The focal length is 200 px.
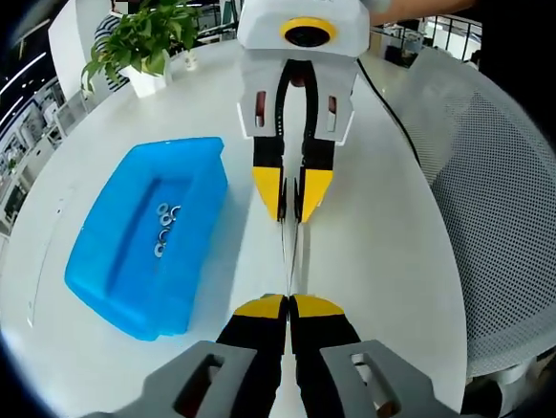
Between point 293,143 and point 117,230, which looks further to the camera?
point 293,143

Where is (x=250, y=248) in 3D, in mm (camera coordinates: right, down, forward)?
(-22, 32, 161)

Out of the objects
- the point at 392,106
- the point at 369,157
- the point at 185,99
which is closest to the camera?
the point at 369,157

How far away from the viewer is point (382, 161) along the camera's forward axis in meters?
0.214

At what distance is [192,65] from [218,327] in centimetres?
79.5

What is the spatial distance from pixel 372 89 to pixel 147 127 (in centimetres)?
47.9

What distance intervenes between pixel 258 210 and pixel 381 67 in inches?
177.58

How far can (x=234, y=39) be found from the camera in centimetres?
115.5

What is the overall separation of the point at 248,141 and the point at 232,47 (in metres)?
1.028

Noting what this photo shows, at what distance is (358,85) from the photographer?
36.4 centimetres

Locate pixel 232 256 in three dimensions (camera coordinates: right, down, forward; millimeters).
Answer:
(-37, 39, 158)

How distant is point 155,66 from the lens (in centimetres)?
35.9

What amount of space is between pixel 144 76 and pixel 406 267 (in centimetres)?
72.9

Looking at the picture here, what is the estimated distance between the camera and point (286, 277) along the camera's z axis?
0.475 feet

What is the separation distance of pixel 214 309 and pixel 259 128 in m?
0.135

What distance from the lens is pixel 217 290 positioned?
14.1cm

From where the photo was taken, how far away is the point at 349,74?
0.371 ft

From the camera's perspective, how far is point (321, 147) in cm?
13.5

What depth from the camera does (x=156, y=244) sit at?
16.4cm

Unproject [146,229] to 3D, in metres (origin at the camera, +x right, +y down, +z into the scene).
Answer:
(-0.134, 0.021, 0.174)

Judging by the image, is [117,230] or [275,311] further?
[117,230]

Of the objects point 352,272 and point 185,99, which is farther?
point 185,99

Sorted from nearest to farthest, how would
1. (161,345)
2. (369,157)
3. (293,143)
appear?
(161,345), (369,157), (293,143)
